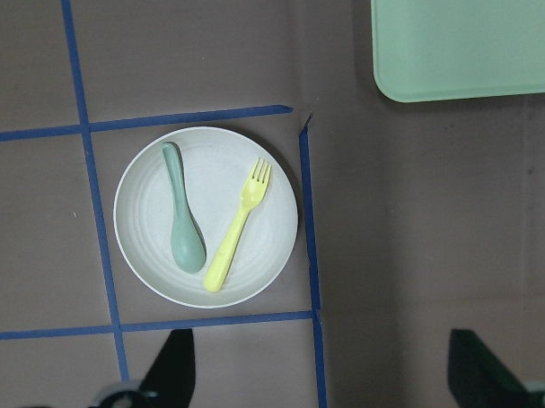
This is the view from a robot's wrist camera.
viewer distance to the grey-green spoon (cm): 47.6
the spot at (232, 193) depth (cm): 47.5
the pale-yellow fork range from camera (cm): 47.2
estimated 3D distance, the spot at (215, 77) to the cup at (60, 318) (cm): Not in frame
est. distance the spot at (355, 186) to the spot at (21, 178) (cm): 38.2
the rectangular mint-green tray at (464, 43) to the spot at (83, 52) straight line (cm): 40.8
